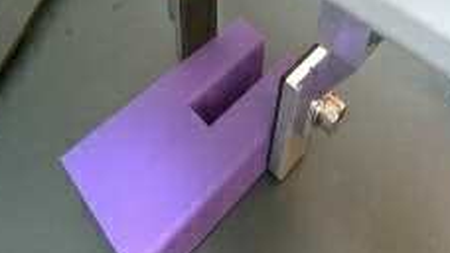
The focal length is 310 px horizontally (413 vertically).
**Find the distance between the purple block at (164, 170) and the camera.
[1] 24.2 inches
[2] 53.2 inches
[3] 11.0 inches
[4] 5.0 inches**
[4]

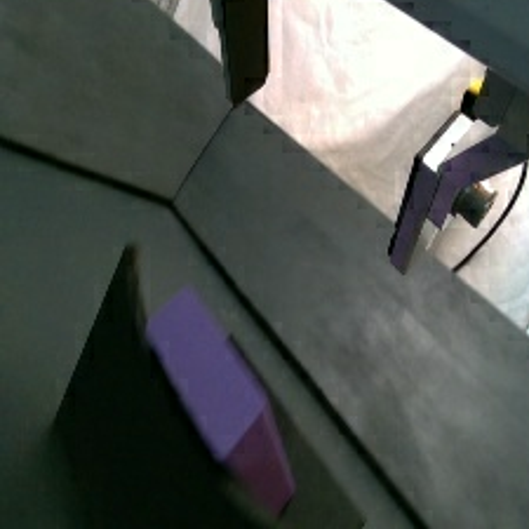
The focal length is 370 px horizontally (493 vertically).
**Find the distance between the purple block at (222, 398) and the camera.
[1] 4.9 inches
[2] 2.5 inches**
[1]

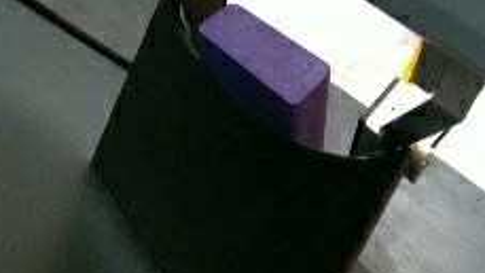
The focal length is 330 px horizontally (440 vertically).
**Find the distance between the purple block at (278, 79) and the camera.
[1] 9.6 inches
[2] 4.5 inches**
[2]

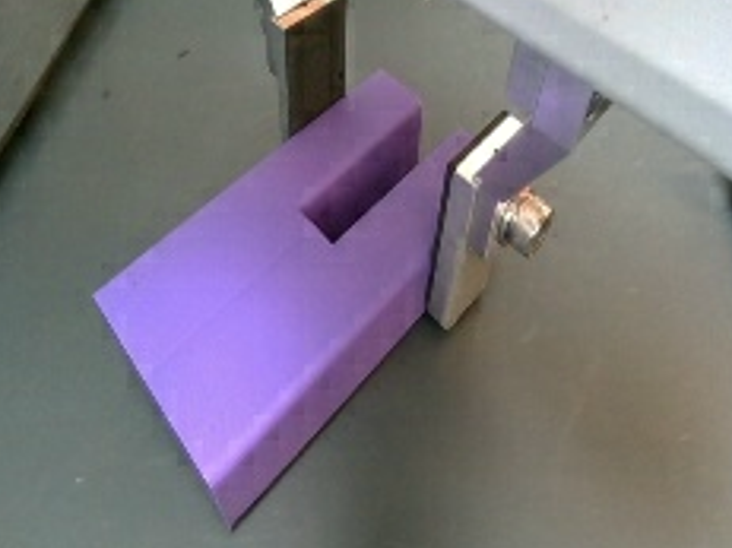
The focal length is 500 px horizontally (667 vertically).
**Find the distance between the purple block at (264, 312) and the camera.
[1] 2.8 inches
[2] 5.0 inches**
[2]

